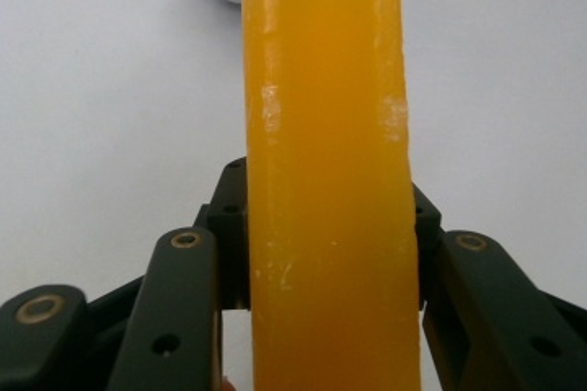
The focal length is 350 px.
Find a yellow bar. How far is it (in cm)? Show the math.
Position in the image: (331, 206)
Edge pixels: (248, 197), (411, 192)
Size in the image = sqrt((411 - 248)^2 + (197 - 192)^2) = 163 px
Physical size ≈ 3.4 cm
Depth = focal length * physical size / size in the image = 350 * 3.4 / 163 = 7.3 cm
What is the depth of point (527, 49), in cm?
22.4
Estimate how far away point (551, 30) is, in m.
0.23
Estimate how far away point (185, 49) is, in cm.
22.5
